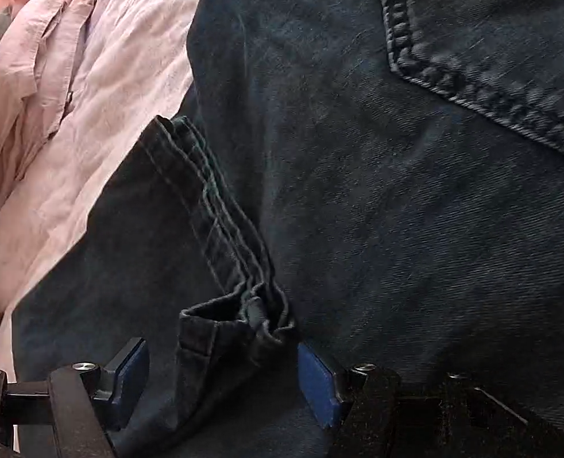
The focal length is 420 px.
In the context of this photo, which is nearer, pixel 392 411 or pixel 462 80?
pixel 392 411

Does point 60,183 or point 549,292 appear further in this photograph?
point 60,183

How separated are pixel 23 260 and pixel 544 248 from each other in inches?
31.18

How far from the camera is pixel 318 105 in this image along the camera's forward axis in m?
0.158

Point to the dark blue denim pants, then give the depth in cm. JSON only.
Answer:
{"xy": [395, 147], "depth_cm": 13.2}

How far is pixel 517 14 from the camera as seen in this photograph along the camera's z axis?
12.4 centimetres

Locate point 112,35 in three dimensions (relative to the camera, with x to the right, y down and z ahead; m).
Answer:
(-0.269, -0.326, 0.617)

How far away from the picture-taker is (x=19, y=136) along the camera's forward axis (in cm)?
78.6

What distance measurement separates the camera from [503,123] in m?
0.110

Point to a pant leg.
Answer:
[234,308]

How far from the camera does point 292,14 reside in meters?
0.183

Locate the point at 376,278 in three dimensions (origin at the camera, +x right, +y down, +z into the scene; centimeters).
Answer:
(2.9, 1.5, 12.8)

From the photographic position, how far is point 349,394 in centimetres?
8.9

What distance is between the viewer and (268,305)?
153mm

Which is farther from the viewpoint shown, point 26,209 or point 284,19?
point 26,209

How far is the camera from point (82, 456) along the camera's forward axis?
55 millimetres

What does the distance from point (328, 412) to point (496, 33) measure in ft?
0.430

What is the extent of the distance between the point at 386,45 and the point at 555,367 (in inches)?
4.57
